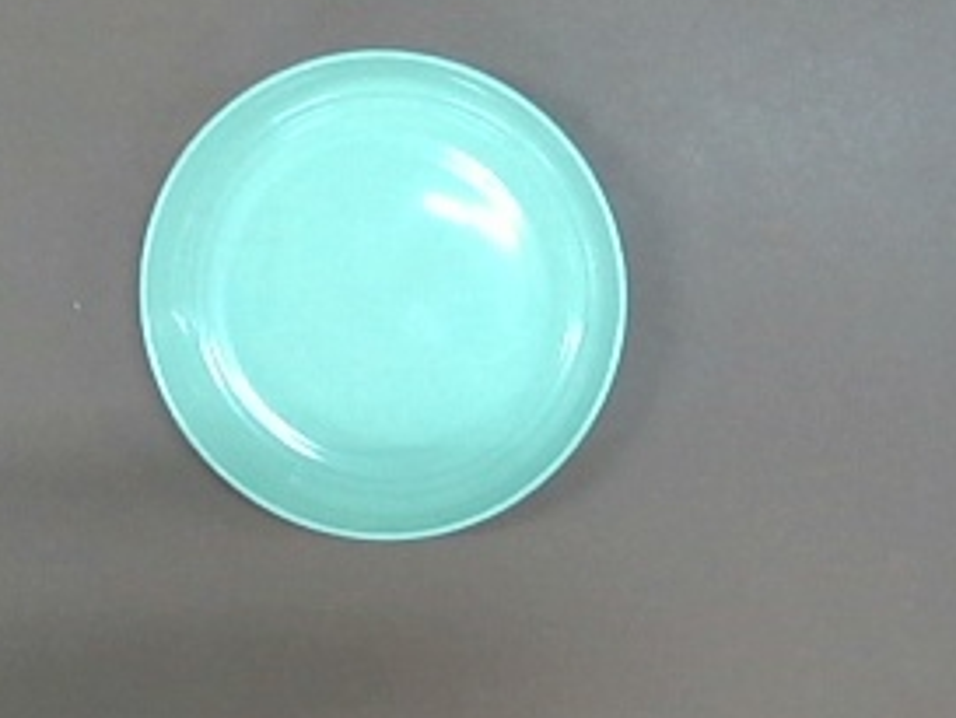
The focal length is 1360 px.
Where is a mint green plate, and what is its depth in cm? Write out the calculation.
Location: (383, 281)
Edges: (141, 294), (625, 294)
Size in the image = 625 - 141 = 484 px
True size: about 19.7 cm
Depth = focal length * true size / size in the image = 1360 * 19.7 / 484 = 55.4 cm
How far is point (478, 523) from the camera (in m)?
0.586
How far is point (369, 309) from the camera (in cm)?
57.2
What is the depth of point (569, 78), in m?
0.562
